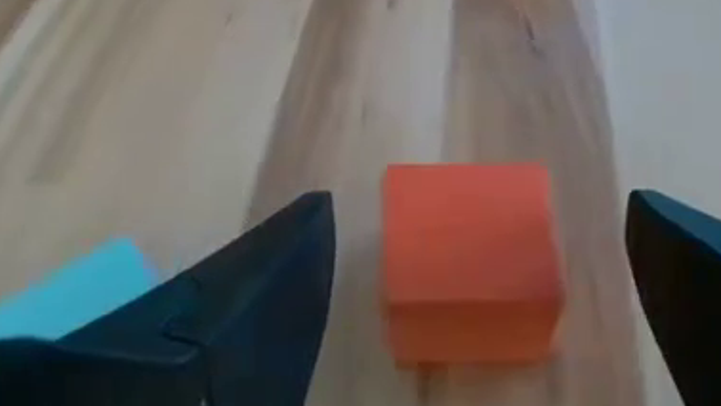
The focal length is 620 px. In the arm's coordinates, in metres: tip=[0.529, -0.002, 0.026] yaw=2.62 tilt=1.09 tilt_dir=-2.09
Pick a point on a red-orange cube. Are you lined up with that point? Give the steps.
Red-orange cube: at (468, 256)
Where the gripper would land, going straight down: (489, 221)
Error right in the image: about -0.003 m
Error up in the image: about -0.006 m
Image right, in the arm's axes = (cos(yaw), sin(yaw)) = (cos(2.62), sin(2.62)) = (-0.867, 0.498)
Image up, in the arm's axes = (-sin(yaw), cos(yaw)) = (-0.498, -0.867)
Move = error right * image right + error up * image up = -0.003 * (-0.867, 0.498) + (-0.006) * (-0.498, -0.867) = (0.006, 0.004) m
New position = tip + move = (0.529, -0.002) + (0.006, 0.004) = (0.535, 0.002) m
Distance to move = sqrt(0.006^2 + 0.004^2) = 0.007 m
Lined up (within 0.02 m)? 0.007 < 0.02, so yes
